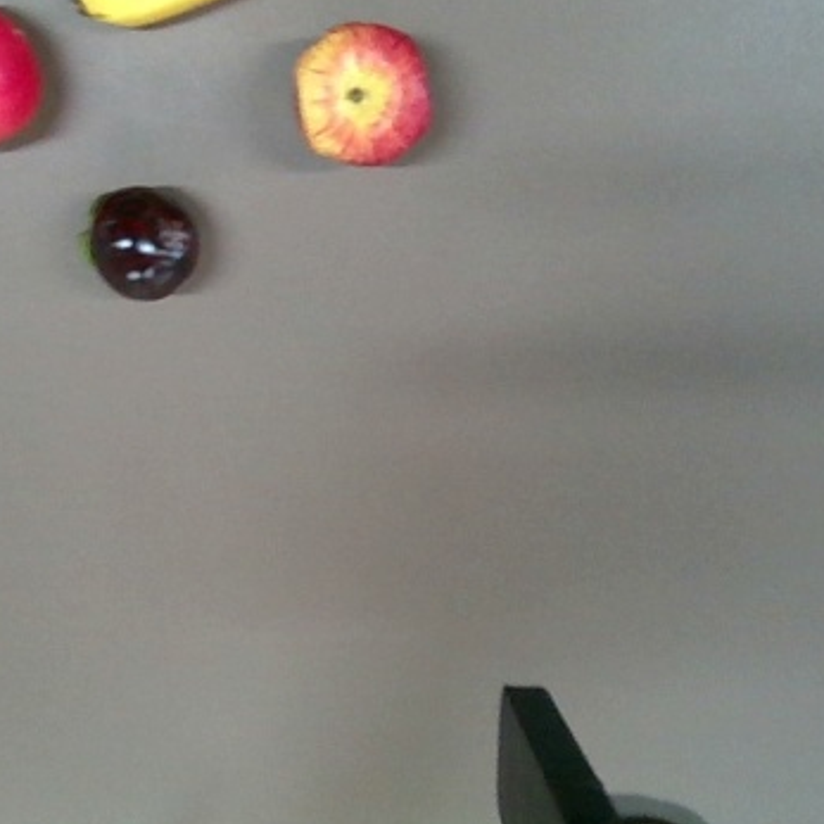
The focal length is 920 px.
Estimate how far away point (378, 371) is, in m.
0.545
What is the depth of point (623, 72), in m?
0.486
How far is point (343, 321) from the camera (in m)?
0.538
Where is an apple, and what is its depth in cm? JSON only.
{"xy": [359, 79], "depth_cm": 43.9}
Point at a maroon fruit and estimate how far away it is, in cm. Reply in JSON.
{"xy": [143, 233], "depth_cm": 48.1}
